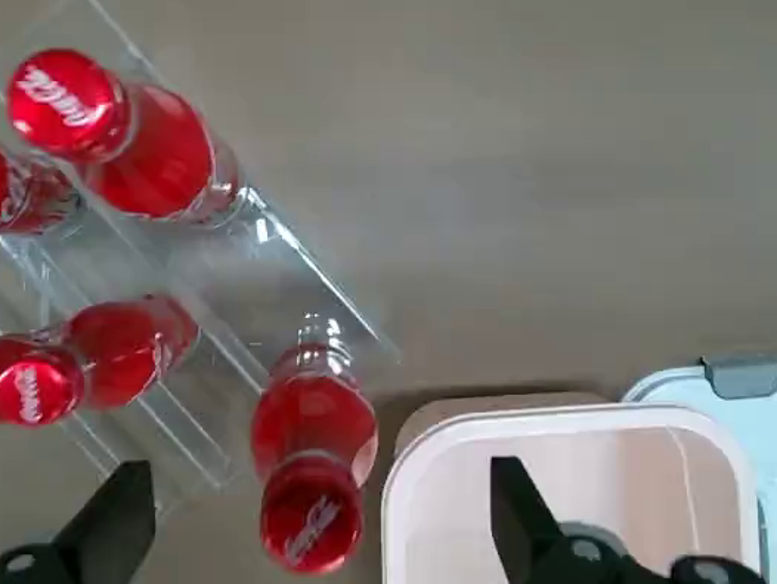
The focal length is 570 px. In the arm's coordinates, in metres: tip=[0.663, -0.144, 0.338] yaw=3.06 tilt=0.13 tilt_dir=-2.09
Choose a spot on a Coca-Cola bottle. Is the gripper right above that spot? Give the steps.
Coca-Cola bottle: pixel (310, 454)
Going straight down, the gripper lands at: (327, 426)
Offset right in the image ~ -0.005 m
Offset up in the image ~ -0.004 m
Image right, in the arm's axes = (cos(yaw), sin(yaw)) = (cos(3.06), sin(3.06)) = (-0.997, 0.082)
Image up, in the arm's axes = (-sin(yaw), cos(yaw)) = (-0.082, -0.997)
Move = offset right * image right + offset up * image up = -0.005 * (-0.997, 0.082) + (-0.004) * (-0.082, -0.997) = (0.005, 0.004) m
Target = tip + move = (0.663, -0.144) + (0.005, 0.004) = (0.668, -0.140) m
Distance to move = sqrt(0.005**2 + 0.004**2) = 0.006 m
Lined up (within 0.02 m)? 0.006 < 0.02, so yes
